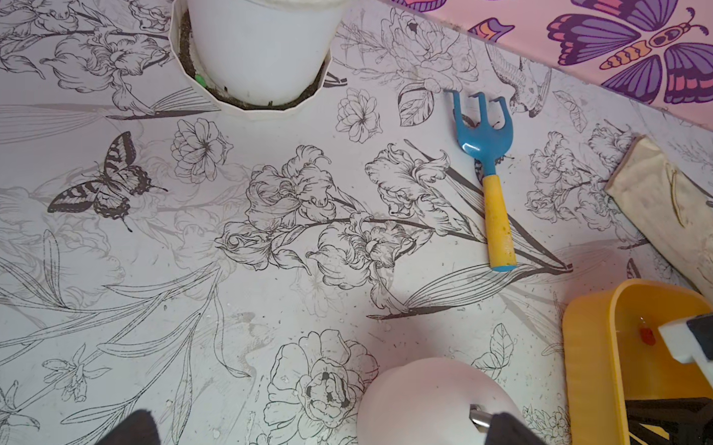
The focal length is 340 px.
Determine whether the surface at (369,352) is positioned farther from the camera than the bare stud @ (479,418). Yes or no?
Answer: Yes.
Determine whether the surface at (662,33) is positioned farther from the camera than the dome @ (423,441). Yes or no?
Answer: Yes.
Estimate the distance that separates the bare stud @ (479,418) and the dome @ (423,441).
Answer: 3.7 cm.
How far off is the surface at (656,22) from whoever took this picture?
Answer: 50.0 cm.
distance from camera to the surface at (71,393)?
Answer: 22.8 cm.
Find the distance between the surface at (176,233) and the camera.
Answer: 28.6 cm.
